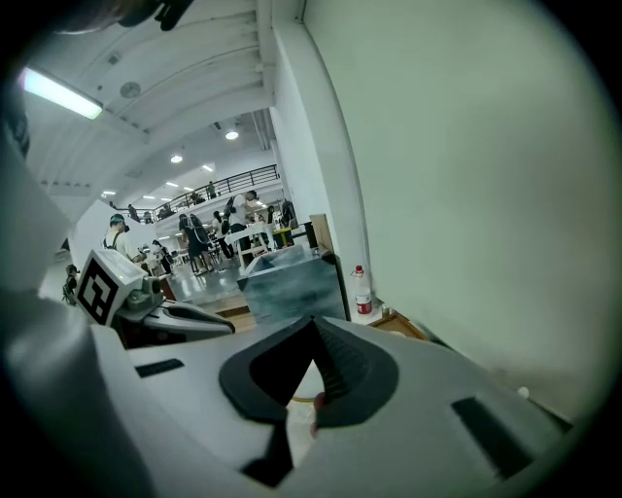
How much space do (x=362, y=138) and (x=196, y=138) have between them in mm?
7182

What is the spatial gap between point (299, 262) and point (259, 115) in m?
6.043

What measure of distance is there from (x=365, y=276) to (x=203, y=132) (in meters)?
7.476

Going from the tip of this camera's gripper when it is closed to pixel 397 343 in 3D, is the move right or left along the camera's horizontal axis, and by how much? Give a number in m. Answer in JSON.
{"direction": "right", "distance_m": 0.048}

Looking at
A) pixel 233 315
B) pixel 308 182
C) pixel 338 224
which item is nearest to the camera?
pixel 338 224

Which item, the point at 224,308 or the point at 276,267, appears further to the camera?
the point at 224,308

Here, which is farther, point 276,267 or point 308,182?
point 308,182

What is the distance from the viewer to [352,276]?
0.756 meters

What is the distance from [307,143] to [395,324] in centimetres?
93.7

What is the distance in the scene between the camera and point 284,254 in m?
1.168

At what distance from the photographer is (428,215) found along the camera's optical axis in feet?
1.216

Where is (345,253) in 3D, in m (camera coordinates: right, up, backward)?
(0.174, -0.049, -0.746)

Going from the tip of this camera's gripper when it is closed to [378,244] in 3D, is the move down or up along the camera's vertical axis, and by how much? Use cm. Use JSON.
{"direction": "up", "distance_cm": 5.0}

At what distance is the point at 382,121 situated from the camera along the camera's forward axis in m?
0.401

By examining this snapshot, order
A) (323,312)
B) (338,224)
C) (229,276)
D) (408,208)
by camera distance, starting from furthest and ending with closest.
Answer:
(229,276), (323,312), (338,224), (408,208)

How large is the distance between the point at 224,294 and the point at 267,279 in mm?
1697

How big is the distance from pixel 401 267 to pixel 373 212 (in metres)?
0.275

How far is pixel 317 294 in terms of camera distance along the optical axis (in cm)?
77.2

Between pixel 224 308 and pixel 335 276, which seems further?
pixel 224 308

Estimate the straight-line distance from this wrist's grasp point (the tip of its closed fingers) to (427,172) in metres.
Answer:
0.477

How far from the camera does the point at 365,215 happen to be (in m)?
0.700

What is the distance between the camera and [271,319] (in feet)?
2.480

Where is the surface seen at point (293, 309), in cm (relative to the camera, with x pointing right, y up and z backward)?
(-10.5, -36.4, -76.5)

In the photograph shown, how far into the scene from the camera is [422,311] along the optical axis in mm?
460

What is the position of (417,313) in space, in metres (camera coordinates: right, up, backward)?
(0.428, -0.284, -0.487)

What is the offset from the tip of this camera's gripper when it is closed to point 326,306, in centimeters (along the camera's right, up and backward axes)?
(8.7, -30.7, -68.9)

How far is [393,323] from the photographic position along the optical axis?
380mm
